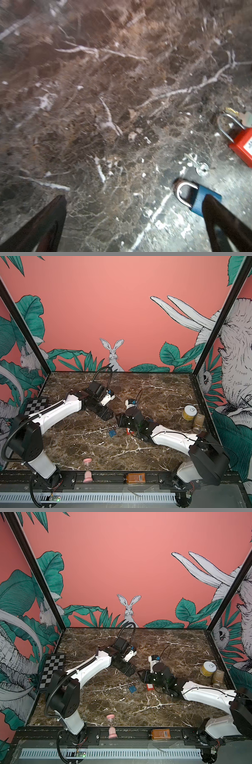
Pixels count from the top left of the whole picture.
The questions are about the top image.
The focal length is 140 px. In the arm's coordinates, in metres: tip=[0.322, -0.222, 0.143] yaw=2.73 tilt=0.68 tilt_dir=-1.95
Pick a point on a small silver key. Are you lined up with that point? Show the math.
Small silver key: pixel (200, 166)
Going straight down, the gripper lands at: (133, 175)
Gap right in the image ≈ 0.105 m
Gap up in the image ≈ 0.012 m
Image right, in the arm's axes = (cos(yaw), sin(yaw)) = (cos(2.73), sin(2.73)) = (-0.916, 0.400)
Image up, in the arm's axes = (-sin(yaw), cos(yaw)) = (-0.400, -0.916)
Move = gap right · image right + gap up · image up = 0.105 · (-0.916, 0.400) + 0.012 · (-0.400, -0.916) = (-0.101, 0.031) m
New position = tip + move = (0.322, -0.222) + (-0.101, 0.031) = (0.221, -0.191) m
Distance to move = √((-0.101)² + 0.031²) = 0.106 m
Lined up (within 0.02 m)? 0.106 ≥ 0.02, so no
